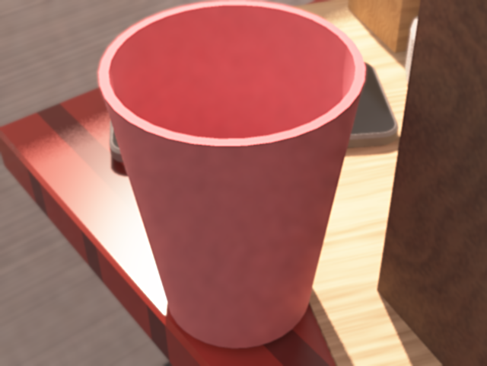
Prompt: From where this photo was taken, how far away is the cup located at (233, 194)?
Response: Around 22.5 cm

Prompt: Which one's further back, the surface at (135, 27) or the surface at (102, 319)?
Response: The surface at (102, 319)

Prompt: For this image, determine the depth of the surface at (468, 91).
Response: Around 22.0 cm

Prompt: Is the gap between the camera and the surface at (210, 251) smaller than 10 cm?
Response: No

Prompt: Estimate how far from the lens the surface at (485, 117) is.
Response: Around 21.6 cm

Prompt: i need the depth for the surface at (109, 83)
Response: Around 23.4 cm

